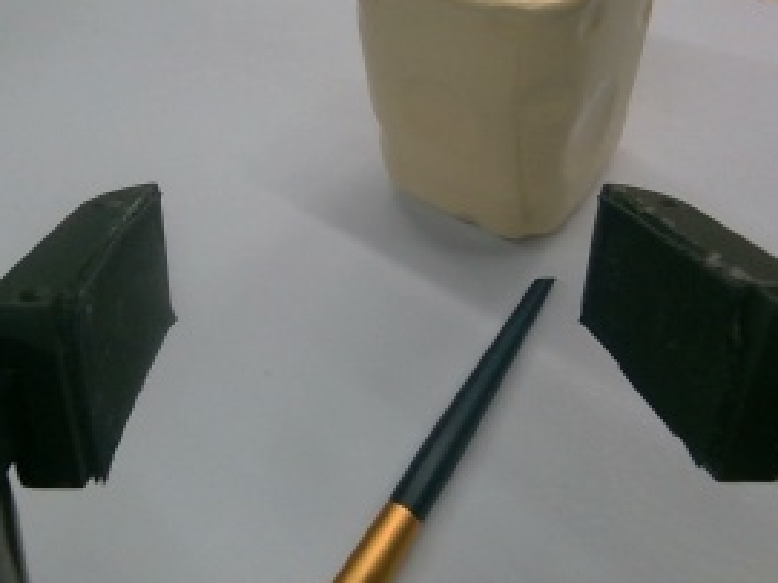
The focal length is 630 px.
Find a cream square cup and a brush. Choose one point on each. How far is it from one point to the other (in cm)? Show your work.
Cream square cup: pixel (512, 58), depth ≈ 18.3 cm
Brush: pixel (455, 443), depth ≈ 20.3 cm
Offset across the image ≈ 12.0 cm
Depth offset = 20.3 - 18.3 = 2.0 cm
Total distance = √(offset across the image² + depth offset²) = √(12.0² + 2.0²) = 12.2 cm
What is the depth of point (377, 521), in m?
0.19
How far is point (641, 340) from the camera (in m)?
0.09
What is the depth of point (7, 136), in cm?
36.8
